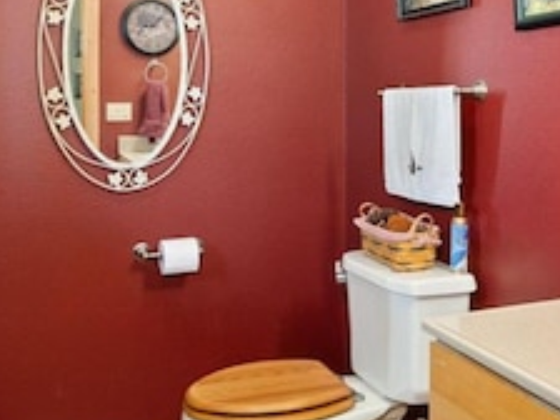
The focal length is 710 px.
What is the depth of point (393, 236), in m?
1.920
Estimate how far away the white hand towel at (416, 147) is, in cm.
193.6
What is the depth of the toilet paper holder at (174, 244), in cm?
234.2
